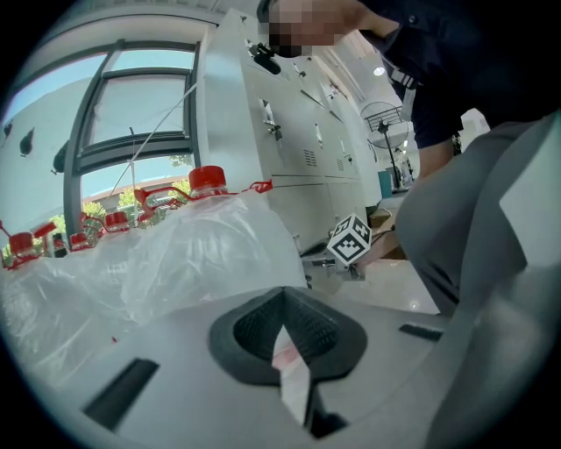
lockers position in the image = x=298, y=132
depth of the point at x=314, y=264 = 34.3 cm
